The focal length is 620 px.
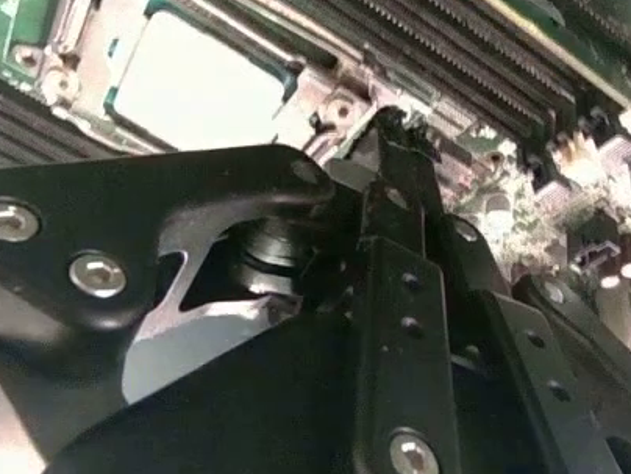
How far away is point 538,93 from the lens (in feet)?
0.48

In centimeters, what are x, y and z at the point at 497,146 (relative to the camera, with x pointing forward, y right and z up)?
(16.8, 5.1, 2.5)

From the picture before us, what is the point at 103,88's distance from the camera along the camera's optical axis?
17.7cm

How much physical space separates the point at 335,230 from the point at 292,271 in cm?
1.1

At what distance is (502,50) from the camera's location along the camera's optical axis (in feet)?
0.48

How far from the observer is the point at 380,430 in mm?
65

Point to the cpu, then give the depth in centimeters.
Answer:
(199, 85), 16.6 centimeters

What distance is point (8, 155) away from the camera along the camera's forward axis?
0.713ft

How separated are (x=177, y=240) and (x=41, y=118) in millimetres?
135

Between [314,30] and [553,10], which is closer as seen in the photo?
[553,10]

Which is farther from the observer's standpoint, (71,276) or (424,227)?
(424,227)

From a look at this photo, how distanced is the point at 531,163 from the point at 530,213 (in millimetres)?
35

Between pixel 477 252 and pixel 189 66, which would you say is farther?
pixel 189 66

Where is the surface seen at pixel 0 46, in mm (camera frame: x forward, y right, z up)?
(183, -93, 56)

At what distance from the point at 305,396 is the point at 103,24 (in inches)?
4.91

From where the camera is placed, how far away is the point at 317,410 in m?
0.07

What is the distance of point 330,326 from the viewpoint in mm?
85

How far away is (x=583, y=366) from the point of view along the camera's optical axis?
10.2 cm
